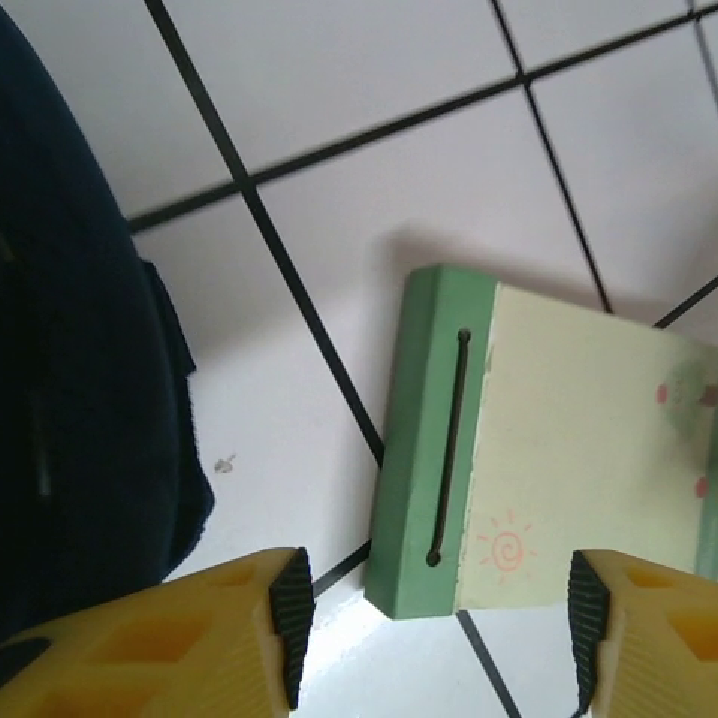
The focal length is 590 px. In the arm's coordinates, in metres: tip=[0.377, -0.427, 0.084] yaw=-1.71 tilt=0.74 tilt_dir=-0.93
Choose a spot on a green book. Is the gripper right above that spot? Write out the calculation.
Green book: pixel (584, 450)
Spot straight below the gripper: (293, 504)
Error right in the image ~ 0.088 m
Error up in the image ~ 0.009 m
Image right, in the arm's axes = (cos(yaw), sin(yaw)) = (cos(-1.71), sin(-1.71)) = (-0.139, -0.990)
Image up, in the arm's axes = (-sin(yaw), cos(yaw)) = (0.990, -0.139)
Move = error right * image right + error up * image up = 0.088 * (-0.139, -0.990) + 0.009 * (0.990, -0.139) = (-0.003, -0.088) m
Target = tip + move = (0.377, -0.427) + (-0.003, -0.088) = (0.374, -0.515) m
Distance to move = sqrt((-0.003)**2 + (-0.088)**2) = 0.088 m
Lined up (within 0.02 m)? 0.088 >= 0.02, so no
